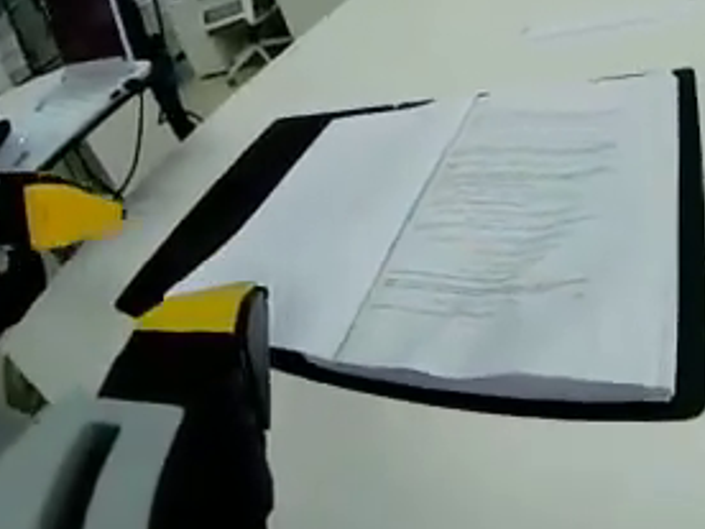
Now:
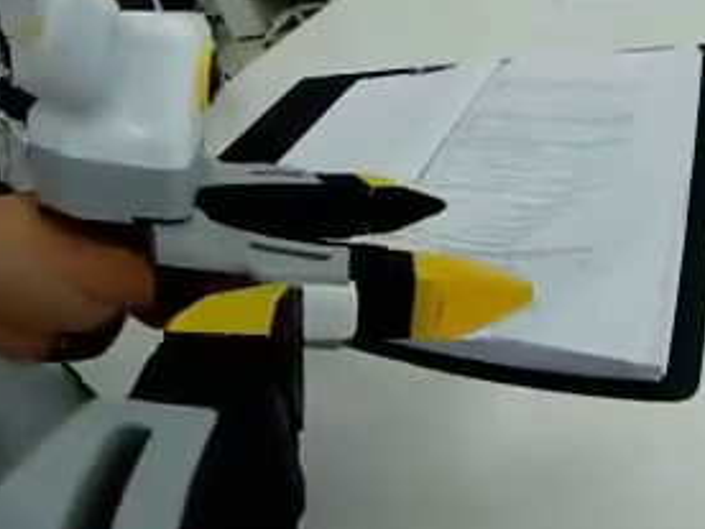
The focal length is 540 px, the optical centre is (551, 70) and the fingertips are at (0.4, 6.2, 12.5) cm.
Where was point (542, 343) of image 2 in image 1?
[547, 374]
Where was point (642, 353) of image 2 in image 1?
[648, 377]
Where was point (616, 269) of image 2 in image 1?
[614, 297]
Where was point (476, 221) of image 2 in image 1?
[471, 258]
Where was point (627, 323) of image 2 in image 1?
[630, 349]
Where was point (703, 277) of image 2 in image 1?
[701, 299]
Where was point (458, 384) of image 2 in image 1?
[466, 419]
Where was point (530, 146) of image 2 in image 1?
[515, 180]
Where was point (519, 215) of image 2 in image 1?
[513, 250]
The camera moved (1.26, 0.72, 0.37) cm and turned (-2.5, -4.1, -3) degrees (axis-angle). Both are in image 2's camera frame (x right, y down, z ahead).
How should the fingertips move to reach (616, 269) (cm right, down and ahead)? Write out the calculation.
Same point in image 1: (614, 297)
Lens distortion: significant, but it mostly cancels in the depth
Without the rotation = (614, 297) rotated by (2.5, 4.1, 3) degrees = (641, 276)
Parallax in x = 641 - 616 = 25 px
Pixels from centre = 641 - 551 = 90 px
Depth = (focal length * move right - pixels from centre * move ahead) / parallax = (540 * 1.26 - 90 * 0.37) / 25 = (680.4 - 33.3) / 25 = 647.1 / 25 = 25.9 cm
Right of the camera ~ 3.3 cm
Down from the camera ~ 10.1 cm
Offset = (right, down, depth) - fingertips = (3.3, 10.1, 25.9) - (0.4, 6.2, 12.5) = (2.9, 3.9, 13.4) cm
Between the fingers? no
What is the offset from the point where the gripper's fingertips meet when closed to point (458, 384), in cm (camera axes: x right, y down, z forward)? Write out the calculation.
Same point in image 1: (466, 419)
Lens distortion: too large to triangulate
Depth ~ 22.6 cm
Right of the camera ~ -4.5 cm
Down from the camera ~ 15.1 cm
Offset = (right, down, depth) - fingertips = (-4.5, 15.1, 22.6) - (0.4, 6.2, 12.5) = (-4.9, 8.9, 10.1) cm
Between the fingers? no
